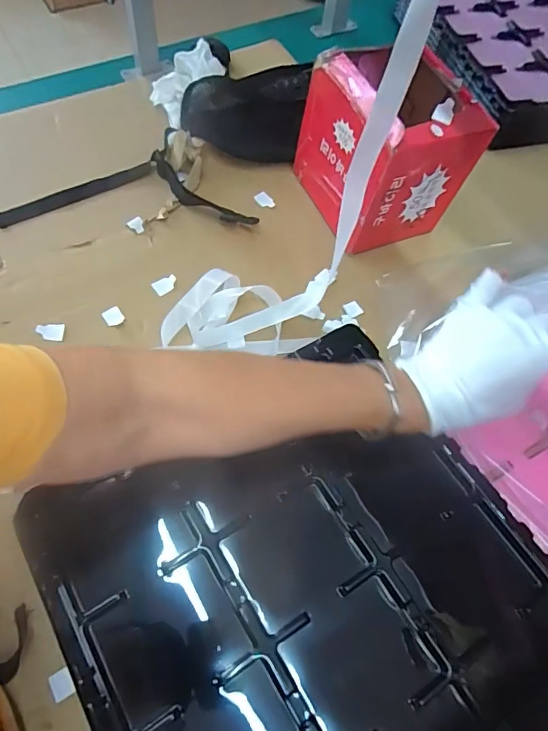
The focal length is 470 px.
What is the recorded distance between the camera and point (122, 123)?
0.604 metres

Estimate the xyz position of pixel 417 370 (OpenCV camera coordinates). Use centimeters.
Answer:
(10.6, 0.4, 36.1)

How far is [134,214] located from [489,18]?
0.605m

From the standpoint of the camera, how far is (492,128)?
46.1 centimetres

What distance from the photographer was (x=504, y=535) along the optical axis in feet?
1.235

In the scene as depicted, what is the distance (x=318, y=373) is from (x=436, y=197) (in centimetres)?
30.4

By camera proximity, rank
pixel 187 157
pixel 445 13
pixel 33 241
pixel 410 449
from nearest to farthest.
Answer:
pixel 410 449 → pixel 33 241 → pixel 187 157 → pixel 445 13

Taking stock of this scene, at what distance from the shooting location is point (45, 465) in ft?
0.782

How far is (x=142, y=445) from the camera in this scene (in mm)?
276

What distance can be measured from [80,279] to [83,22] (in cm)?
214.6

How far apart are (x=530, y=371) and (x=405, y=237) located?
28.7 cm

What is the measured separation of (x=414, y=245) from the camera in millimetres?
558

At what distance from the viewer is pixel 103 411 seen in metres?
0.253

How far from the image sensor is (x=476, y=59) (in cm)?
67.5

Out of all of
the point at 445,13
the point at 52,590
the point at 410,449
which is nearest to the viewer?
the point at 52,590

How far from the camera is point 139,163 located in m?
0.585

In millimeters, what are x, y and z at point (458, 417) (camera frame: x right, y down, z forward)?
(131, 38, 346)

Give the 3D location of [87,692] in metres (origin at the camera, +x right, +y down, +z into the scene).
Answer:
(-0.124, 0.216, 0.300)

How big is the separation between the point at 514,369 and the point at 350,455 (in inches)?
7.19

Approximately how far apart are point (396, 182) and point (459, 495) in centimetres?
30.6

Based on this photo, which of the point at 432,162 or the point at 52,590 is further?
the point at 432,162

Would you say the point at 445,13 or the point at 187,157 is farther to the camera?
the point at 445,13

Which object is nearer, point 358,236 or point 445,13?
point 358,236
